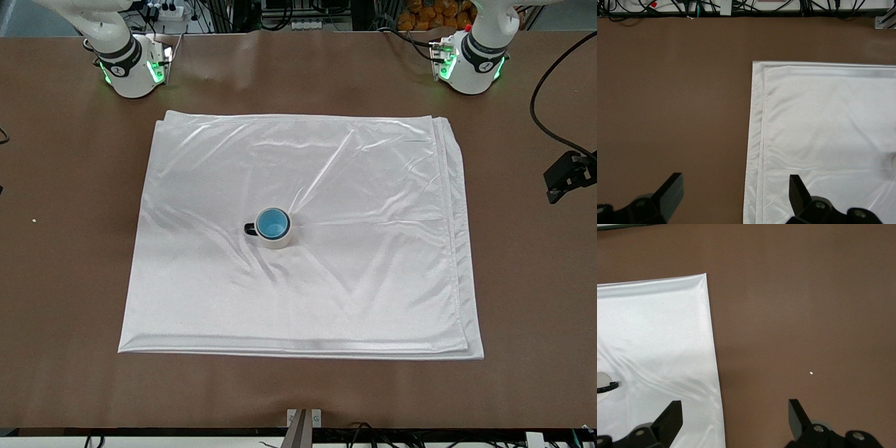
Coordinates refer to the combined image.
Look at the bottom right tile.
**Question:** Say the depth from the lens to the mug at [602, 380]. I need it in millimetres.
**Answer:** 575 millimetres

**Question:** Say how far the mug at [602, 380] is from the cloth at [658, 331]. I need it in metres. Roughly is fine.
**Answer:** 0.24 metres

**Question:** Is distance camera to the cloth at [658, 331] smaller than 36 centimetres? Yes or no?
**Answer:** no

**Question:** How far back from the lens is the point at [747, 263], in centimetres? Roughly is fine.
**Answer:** 57 centimetres

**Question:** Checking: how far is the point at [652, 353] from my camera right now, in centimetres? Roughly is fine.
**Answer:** 58 centimetres

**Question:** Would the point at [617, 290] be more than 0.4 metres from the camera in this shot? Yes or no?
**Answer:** yes

